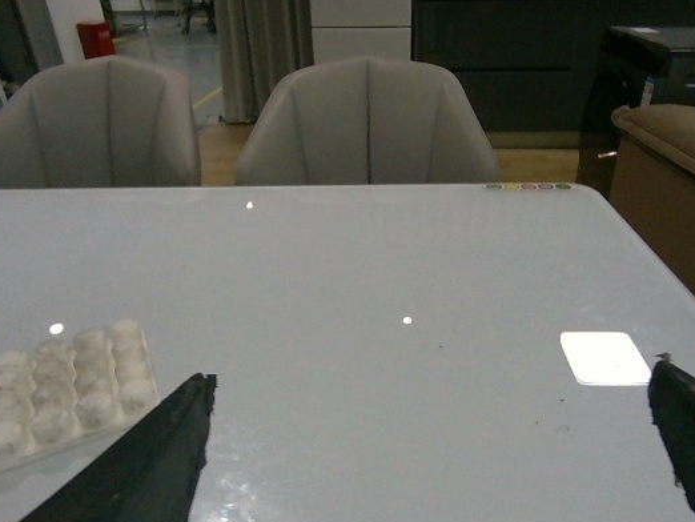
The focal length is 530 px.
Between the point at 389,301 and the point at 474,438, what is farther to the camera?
the point at 389,301

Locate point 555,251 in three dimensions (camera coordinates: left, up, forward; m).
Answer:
(-0.273, 0.013, 0.685)

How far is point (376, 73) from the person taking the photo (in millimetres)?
967

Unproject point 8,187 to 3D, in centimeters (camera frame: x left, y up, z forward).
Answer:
(68.5, 15.0, 108.6)

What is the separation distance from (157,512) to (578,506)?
1.203ft

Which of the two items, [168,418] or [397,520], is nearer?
[168,418]

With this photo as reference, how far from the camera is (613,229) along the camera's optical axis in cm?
73.3

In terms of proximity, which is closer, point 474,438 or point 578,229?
point 474,438

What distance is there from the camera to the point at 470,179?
933 millimetres

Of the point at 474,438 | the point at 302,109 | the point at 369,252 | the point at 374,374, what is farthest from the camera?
the point at 302,109

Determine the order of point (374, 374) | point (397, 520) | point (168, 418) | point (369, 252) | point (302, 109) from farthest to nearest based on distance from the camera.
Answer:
1. point (302, 109)
2. point (369, 252)
3. point (374, 374)
4. point (397, 520)
5. point (168, 418)

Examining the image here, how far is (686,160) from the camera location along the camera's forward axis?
1.30 m

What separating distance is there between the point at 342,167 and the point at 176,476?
0.92 m

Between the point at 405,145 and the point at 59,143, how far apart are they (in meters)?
0.70

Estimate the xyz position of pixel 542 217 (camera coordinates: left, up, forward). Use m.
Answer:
(-0.289, 0.064, 0.774)

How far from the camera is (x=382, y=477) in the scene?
0.39m

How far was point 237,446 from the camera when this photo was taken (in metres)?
0.42

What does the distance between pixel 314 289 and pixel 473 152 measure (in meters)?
0.46

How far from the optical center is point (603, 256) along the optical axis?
667 millimetres

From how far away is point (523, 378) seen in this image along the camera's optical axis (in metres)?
0.48

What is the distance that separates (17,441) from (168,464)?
0.40m

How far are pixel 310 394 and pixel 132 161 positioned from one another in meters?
0.76

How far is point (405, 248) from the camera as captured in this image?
2.314 ft
